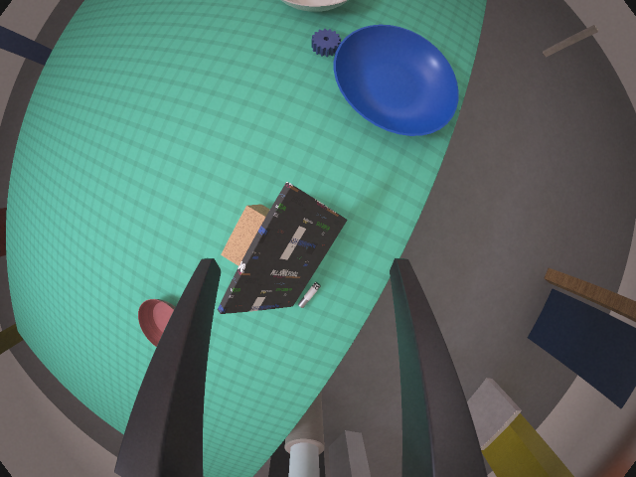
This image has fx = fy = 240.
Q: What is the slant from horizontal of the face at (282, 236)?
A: 55°
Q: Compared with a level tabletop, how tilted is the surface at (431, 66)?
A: 43°
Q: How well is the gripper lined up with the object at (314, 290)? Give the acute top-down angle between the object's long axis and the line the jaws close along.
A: 53°
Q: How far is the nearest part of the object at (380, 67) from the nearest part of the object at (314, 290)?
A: 230 mm
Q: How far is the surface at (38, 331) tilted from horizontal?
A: 0°
